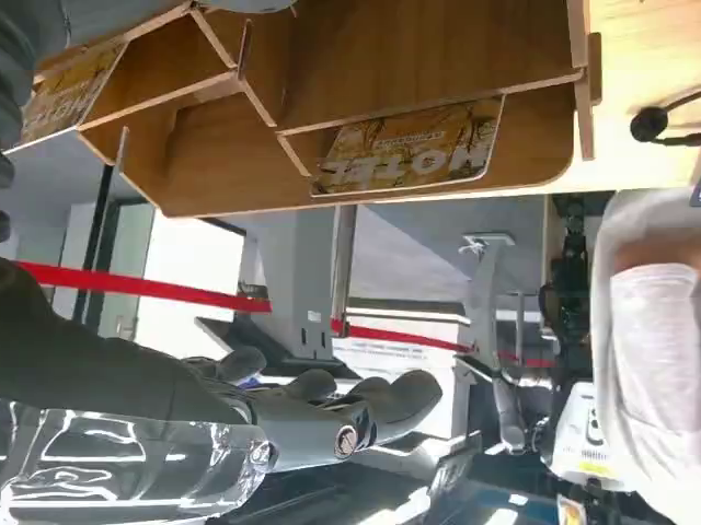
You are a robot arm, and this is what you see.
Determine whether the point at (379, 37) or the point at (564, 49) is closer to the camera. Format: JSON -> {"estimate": "point at (564, 49)"}
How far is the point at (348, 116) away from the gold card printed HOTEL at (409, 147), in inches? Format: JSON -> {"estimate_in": 1.1}
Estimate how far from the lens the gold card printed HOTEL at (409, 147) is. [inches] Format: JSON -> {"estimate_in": 5.6}
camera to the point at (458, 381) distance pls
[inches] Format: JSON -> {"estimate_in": 221.9}
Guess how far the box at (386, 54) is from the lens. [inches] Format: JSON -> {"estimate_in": 6.2}
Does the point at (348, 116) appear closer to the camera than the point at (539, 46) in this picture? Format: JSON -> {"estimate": false}
